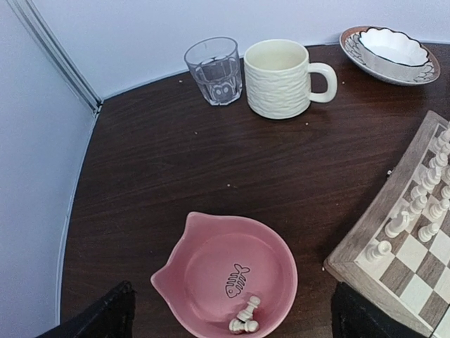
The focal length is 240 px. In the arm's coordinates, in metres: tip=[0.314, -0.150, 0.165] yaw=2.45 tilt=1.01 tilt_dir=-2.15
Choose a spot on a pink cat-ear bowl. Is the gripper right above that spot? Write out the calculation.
Pink cat-ear bowl: pixel (227, 260)
Spot straight below the gripper: (260, 306)
Error right in the picture ≈ -0.034 m
Error up in the picture ≈ 0.051 m
Picture right, in the arm's axes = (cos(yaw), sin(yaw)) = (cos(2.45), sin(2.45)) = (-0.770, 0.638)
Picture up, in the arm's axes = (-sin(yaw), cos(yaw)) = (-0.638, -0.770)
Move = error right × picture right + error up × picture up = -0.034 × (-0.770, 0.638) + 0.051 × (-0.638, -0.770) = (-0.006, -0.061) m
New position = tip + move = (0.314, -0.150) + (-0.006, -0.061) = (0.308, -0.211) m
Distance to move = √((-0.006)² + (-0.061)²) = 0.061 m
Lined up (within 0.02 m)? 0.061 ≥ 0.02, so no
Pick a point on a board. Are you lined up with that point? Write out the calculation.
Board: pixel (406, 283)
Spot straight below the gripper: (260, 306)
Error right in the picture ≈ 0.148 m
Error up in the picture ≈ 0.000 m
Picture right, in the arm's axes = (cos(yaw), sin(yaw)) = (cos(2.45), sin(2.45)) = (-0.770, 0.638)
Picture up, in the arm's axes = (-sin(yaw), cos(yaw)) = (-0.638, -0.770)
Move = error right × picture right + error up × picture up = 0.148 × (-0.770, 0.638) + 0.000 × (-0.638, -0.770) = (-0.114, 0.094) m
New position = tip + move = (0.314, -0.150) + (-0.114, 0.094) = (0.200, -0.056) m
Distance to move = √((-0.114)² + 0.094²) = 0.148 m
Lined up (within 0.02 m)? 0.148 ≥ 0.02, so no
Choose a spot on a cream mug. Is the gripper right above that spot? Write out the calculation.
Cream mug: pixel (288, 79)
Spot straight below the gripper: (260, 306)
Error right in the picture ≈ 0.057 m
Error up in the picture ≈ 0.248 m
Picture right, in the arm's axes = (cos(yaw), sin(yaw)) = (cos(2.45), sin(2.45)) = (-0.770, 0.638)
Picture up, in the arm's axes = (-sin(yaw), cos(yaw)) = (-0.638, -0.770)
Move = error right × picture right + error up × picture up = 0.057 × (-0.770, 0.638) + 0.248 × (-0.638, -0.770) = (-0.202, -0.155) m
New position = tip + move = (0.314, -0.150) + (-0.202, -0.155) = (0.112, -0.305) m
Distance to move = √((-0.202)² + (-0.155)²) = 0.255 m
Lined up (within 0.02 m)? 0.255 ≥ 0.02, so no
